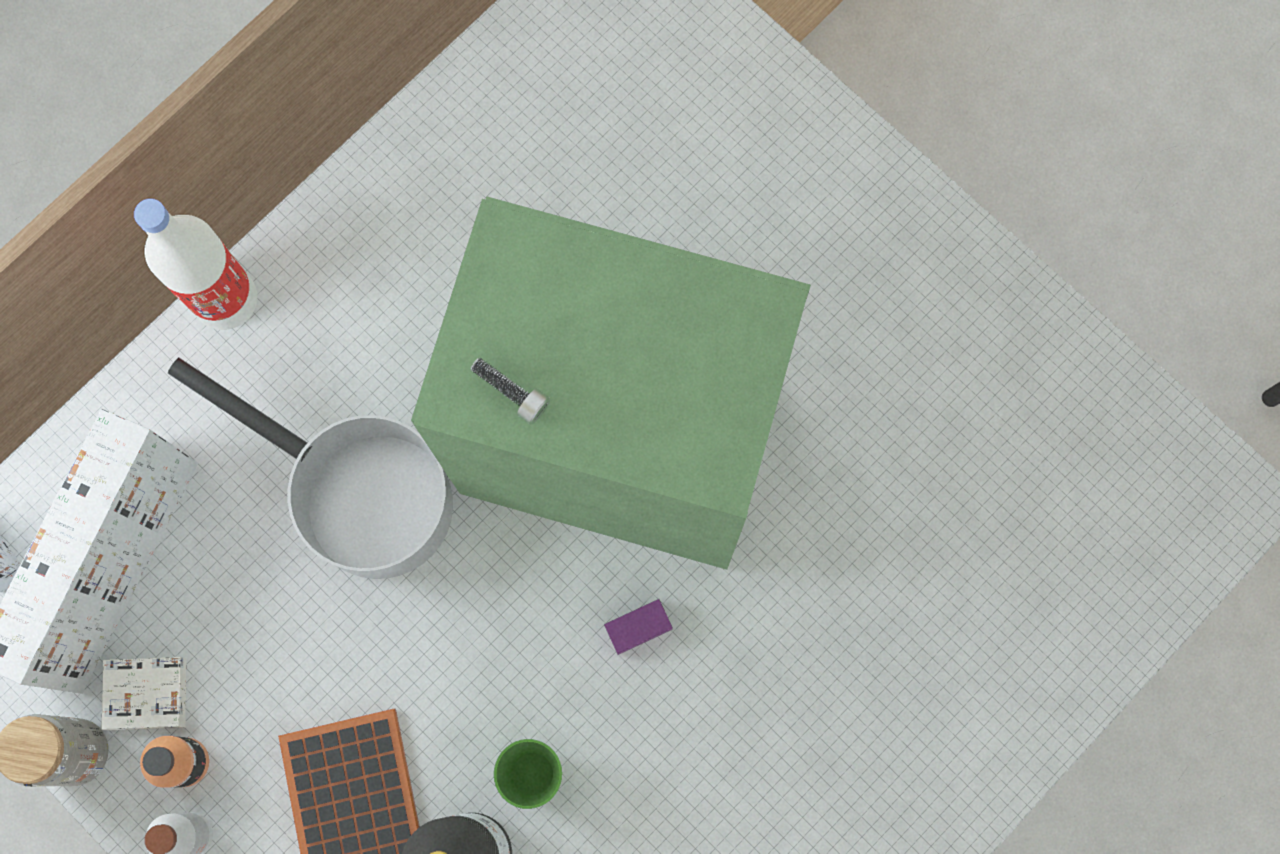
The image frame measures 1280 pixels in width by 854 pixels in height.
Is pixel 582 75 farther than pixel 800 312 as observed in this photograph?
Yes

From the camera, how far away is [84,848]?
2431 mm

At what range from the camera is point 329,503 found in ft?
6.260

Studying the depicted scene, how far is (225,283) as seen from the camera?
1.835 metres

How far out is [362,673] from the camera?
73.75 inches

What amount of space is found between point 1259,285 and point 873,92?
66.2 centimetres

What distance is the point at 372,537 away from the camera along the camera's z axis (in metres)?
1.900

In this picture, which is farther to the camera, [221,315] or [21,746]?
[221,315]

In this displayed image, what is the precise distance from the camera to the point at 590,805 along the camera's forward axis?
1843 millimetres

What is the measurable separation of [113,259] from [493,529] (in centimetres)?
56.7

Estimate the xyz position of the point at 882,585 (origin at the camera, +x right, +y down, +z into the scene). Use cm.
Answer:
(27.1, 17.7, 189.0)

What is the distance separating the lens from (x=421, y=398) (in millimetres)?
1543

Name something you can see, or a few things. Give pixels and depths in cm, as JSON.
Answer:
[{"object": "pot", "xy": [352, 485], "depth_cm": 191.2}]

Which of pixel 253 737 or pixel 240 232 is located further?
pixel 240 232

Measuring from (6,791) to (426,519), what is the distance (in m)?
0.965

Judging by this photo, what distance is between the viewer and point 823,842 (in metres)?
1.834

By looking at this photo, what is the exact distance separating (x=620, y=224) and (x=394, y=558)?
18.36 inches

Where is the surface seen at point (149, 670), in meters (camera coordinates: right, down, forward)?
(-0.536, 0.266, 1.849)
